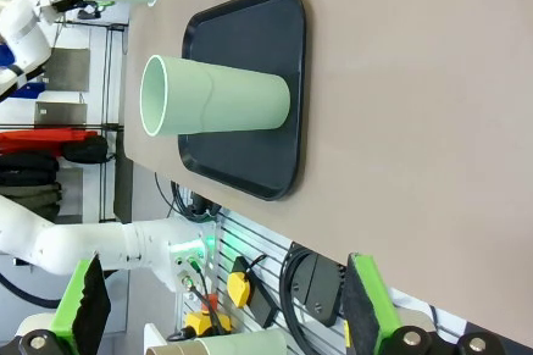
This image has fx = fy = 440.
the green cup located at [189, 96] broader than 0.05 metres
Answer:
yes
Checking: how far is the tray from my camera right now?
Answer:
about 0.578 metres
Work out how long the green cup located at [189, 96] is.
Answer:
about 0.172 metres
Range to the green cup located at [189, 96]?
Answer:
about 0.442 metres
